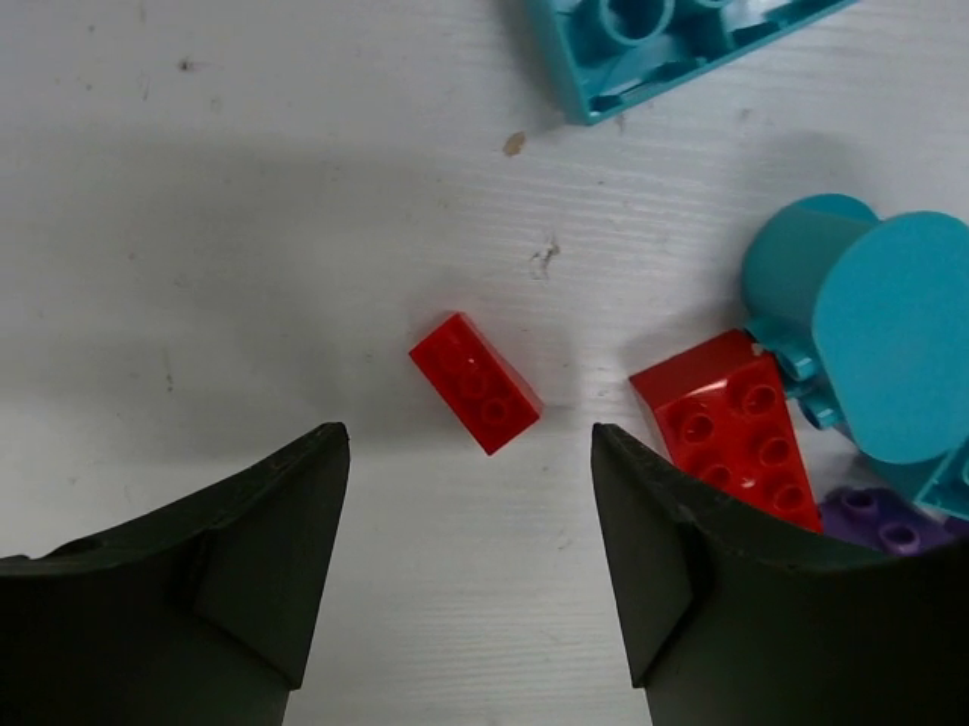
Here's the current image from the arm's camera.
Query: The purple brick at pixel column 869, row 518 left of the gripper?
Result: Nope
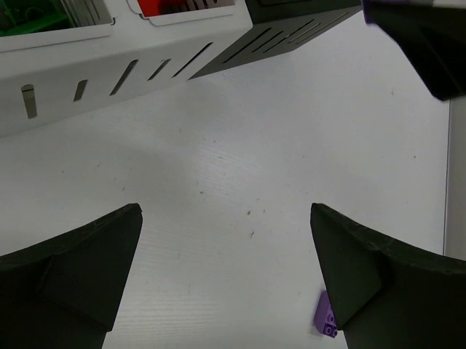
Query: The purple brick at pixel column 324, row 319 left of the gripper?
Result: Nope
